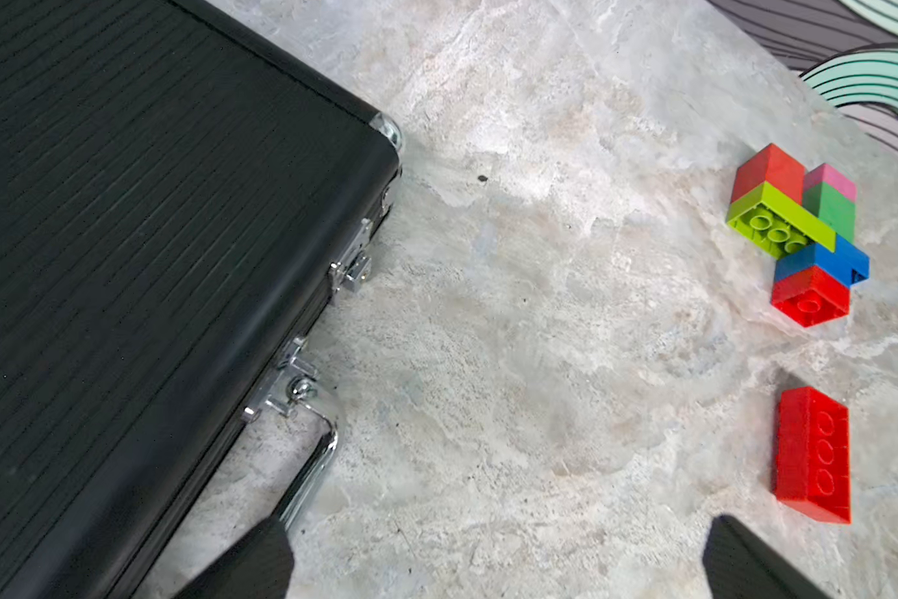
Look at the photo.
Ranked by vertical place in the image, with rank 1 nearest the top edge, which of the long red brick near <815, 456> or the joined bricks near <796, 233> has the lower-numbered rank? the joined bricks
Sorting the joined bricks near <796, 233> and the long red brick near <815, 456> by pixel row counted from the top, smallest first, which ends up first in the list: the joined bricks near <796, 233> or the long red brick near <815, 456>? the joined bricks
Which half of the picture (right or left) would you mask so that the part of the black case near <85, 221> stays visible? right
